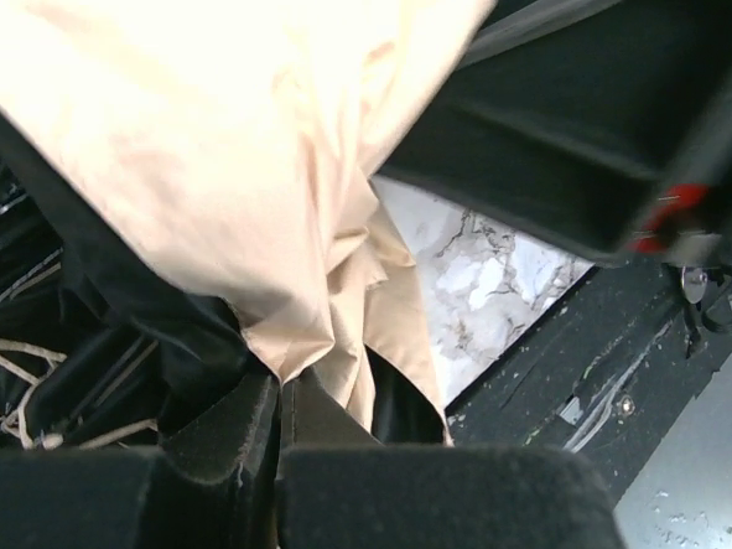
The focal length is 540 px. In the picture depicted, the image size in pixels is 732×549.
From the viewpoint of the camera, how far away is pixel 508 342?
0.264m

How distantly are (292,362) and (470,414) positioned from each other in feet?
0.503

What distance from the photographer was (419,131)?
0.137m

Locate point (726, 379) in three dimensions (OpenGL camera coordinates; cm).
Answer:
(25.0, -7.4, -39.7)

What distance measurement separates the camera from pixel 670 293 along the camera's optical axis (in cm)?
35.2

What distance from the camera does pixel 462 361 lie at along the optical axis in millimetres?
245

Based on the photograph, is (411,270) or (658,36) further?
(411,270)

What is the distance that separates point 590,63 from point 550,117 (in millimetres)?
13

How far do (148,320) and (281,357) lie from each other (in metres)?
0.030

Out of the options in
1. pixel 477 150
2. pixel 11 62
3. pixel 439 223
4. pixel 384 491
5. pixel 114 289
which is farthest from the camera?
pixel 439 223

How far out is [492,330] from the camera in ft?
0.842

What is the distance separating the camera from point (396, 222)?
22.3cm

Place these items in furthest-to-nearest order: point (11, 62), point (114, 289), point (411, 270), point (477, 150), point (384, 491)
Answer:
point (411, 270)
point (477, 150)
point (114, 289)
point (11, 62)
point (384, 491)

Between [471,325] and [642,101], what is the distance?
5.47 inches

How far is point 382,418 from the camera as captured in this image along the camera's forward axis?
0.200 metres

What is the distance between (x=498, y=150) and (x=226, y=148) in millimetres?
70

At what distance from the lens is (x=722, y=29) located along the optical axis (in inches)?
4.43

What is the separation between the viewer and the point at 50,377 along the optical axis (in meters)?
0.139

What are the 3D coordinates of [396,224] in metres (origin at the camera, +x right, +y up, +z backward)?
(0.012, 0.020, -0.223)

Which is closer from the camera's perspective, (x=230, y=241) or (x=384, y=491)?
(x=384, y=491)

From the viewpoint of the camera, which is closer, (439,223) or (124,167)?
(124,167)

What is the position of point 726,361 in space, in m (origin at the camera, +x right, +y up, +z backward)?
(0.250, -0.061, -0.396)
